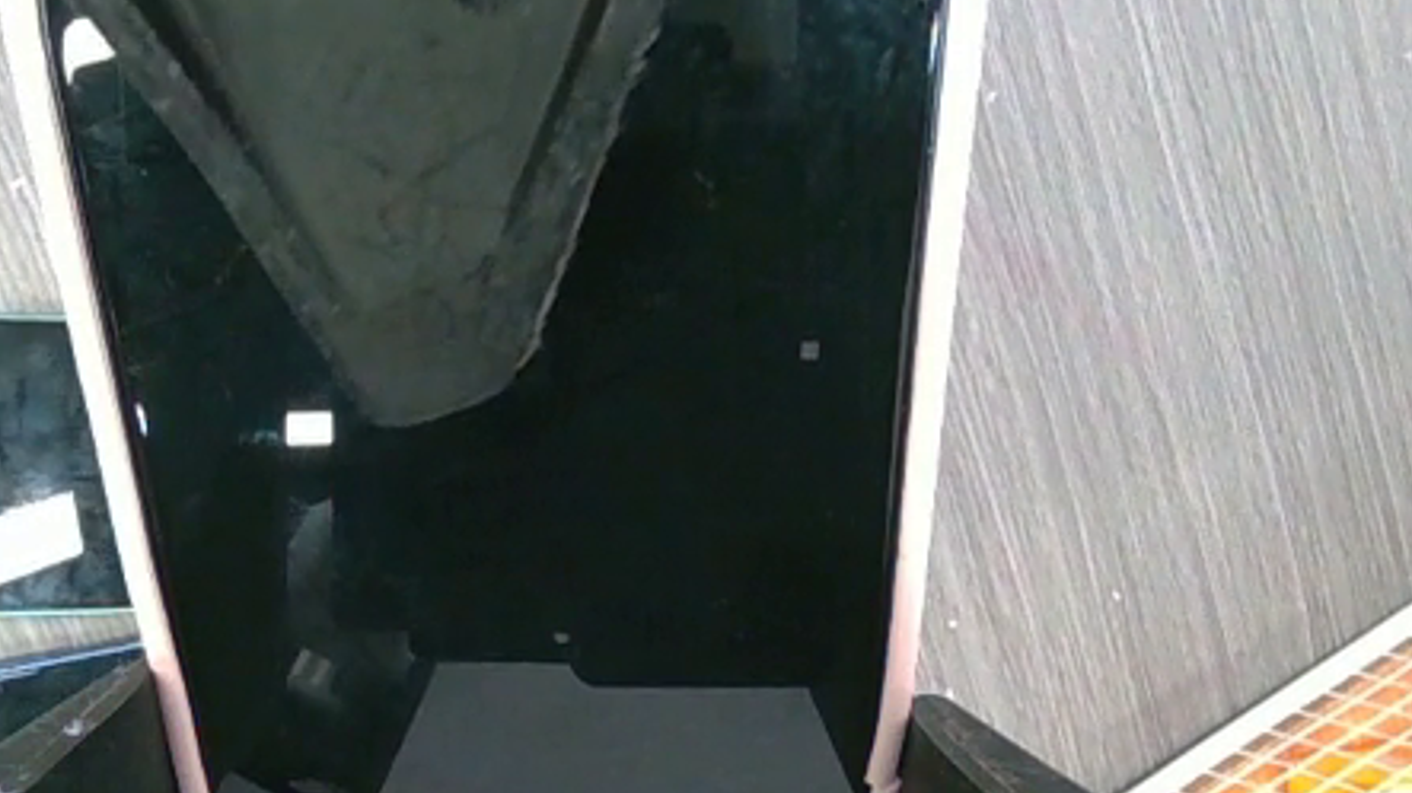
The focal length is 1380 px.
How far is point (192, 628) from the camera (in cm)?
13.2
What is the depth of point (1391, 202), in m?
0.442
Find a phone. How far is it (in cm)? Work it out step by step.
Position in the image: (524, 625)
Opposite edges: (137, 603), (937, 440)
Span in the image = sqrt((937 - 137)^2 + (603 - 440)^2) = 816 px
True span: about 7.5 cm
Depth = focal length * true span / span in the image = 1380 * 7.5 / 816 = 12.7 cm
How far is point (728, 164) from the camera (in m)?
0.110
